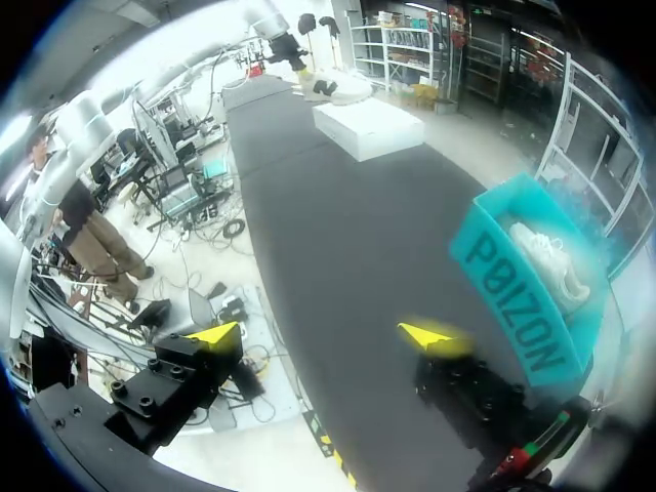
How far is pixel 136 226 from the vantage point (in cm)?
204.3

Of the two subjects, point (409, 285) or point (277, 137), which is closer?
point (409, 285)

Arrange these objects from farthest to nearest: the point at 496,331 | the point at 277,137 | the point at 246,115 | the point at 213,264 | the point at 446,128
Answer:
the point at 446,128
the point at 213,264
the point at 246,115
the point at 277,137
the point at 496,331

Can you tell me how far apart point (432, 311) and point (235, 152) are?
96.3 centimetres

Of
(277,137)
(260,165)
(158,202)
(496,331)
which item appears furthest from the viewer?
(158,202)

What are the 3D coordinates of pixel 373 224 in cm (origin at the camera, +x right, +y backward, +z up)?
(12.6, -50.6, 5.6)

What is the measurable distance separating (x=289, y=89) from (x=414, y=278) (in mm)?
1801

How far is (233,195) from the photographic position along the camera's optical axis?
1.916 metres

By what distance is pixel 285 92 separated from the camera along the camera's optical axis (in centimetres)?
139.8

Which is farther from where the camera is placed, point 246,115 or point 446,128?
point 446,128

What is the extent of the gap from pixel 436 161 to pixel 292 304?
2.109ft

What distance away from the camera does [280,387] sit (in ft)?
2.857

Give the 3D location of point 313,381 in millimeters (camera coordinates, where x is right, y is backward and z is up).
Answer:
(-14, -333, -237)

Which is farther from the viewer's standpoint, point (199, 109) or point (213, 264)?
point (199, 109)

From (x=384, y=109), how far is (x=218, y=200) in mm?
1722

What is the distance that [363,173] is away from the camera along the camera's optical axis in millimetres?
621

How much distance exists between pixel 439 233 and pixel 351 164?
35.6 centimetres

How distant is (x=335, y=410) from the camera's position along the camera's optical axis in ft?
0.971

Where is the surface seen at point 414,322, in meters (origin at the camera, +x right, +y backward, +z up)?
(0.176, -0.363, -0.139)

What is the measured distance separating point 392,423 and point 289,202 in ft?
1.906

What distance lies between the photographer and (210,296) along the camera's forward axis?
1313 millimetres

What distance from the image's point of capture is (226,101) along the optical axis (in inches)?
67.30

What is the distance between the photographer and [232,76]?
114.82 inches
